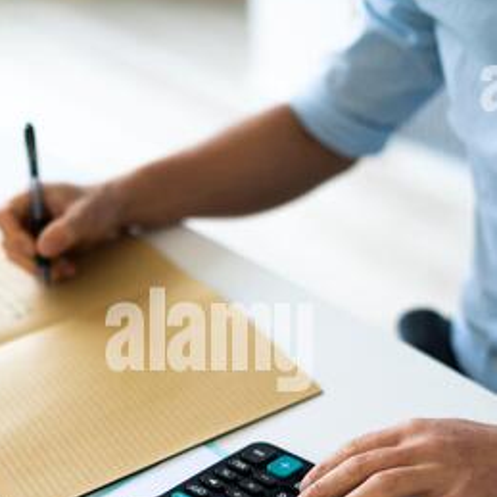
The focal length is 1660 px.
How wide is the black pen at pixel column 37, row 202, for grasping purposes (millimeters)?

8 millimeters.

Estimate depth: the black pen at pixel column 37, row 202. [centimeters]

121.7 centimeters.

